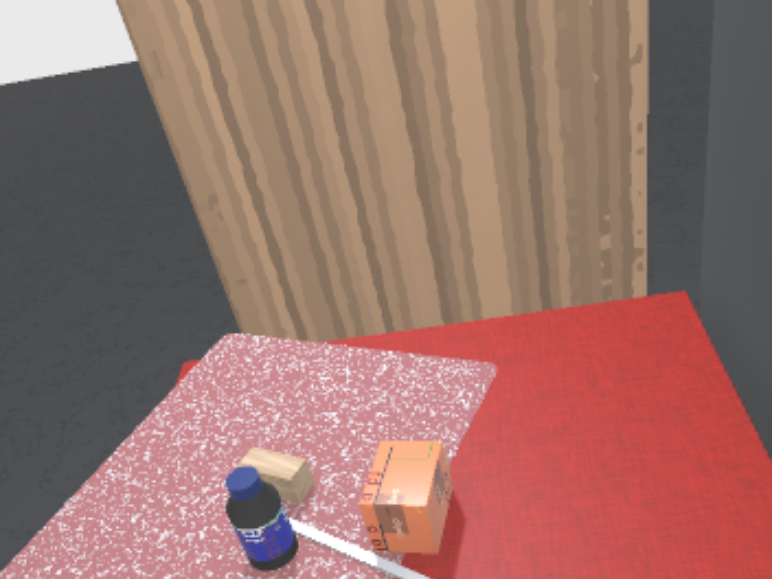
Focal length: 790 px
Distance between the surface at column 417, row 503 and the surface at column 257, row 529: 14.7 cm
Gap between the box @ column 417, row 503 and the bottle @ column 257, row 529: 7.6 cm
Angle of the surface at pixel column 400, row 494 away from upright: 88°
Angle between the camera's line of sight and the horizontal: 31°
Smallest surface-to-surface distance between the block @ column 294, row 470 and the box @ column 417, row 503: 8.6 cm
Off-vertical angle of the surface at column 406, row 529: 0°
